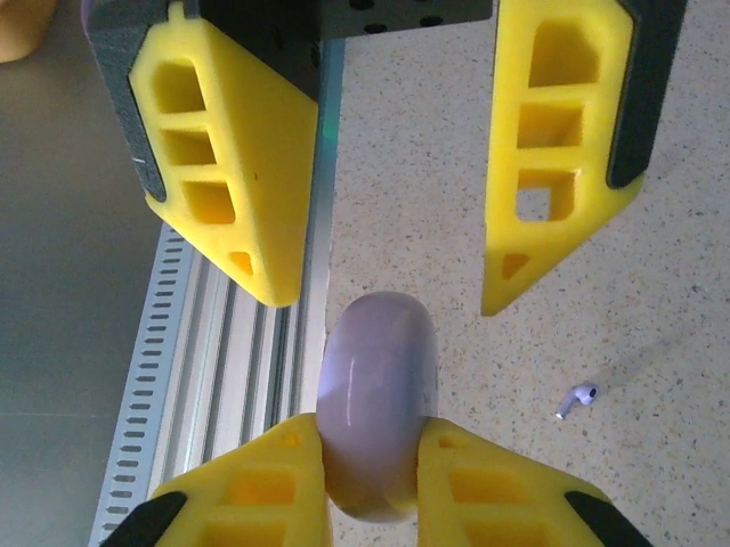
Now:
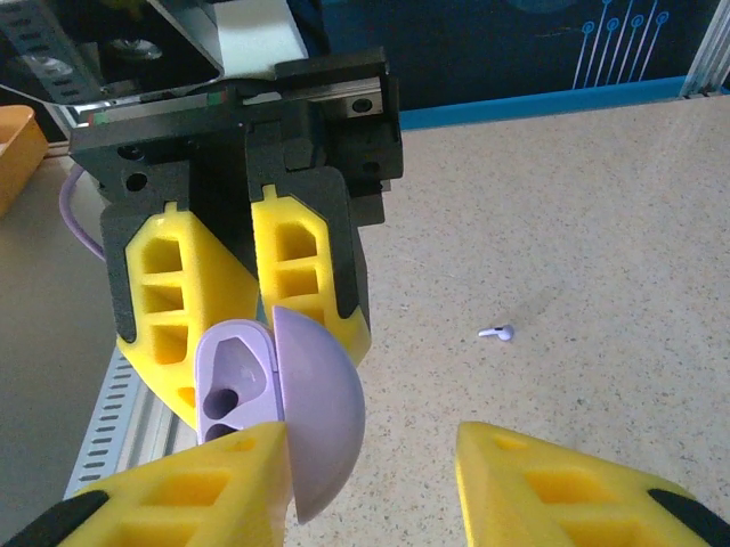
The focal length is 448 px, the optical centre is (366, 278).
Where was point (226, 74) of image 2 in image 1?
out of view
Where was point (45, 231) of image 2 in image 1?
[84, 65]
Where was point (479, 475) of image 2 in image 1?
on the gripper
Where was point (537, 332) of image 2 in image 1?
[653, 202]
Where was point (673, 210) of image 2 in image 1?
out of view
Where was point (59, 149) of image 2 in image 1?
out of view
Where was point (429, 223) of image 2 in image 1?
hidden
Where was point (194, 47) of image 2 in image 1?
out of view
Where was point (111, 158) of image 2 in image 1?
moved
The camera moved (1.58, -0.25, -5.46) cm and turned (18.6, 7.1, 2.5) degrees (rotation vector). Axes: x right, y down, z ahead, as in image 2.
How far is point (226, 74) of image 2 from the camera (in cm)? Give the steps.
In image 1: out of view, so can't triangulate
Estimated depth ≈ 12.8 cm
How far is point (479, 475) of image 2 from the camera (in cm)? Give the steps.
In image 1: it moves with the camera, so can't triangulate
Estimated depth ≈ 7.5 cm
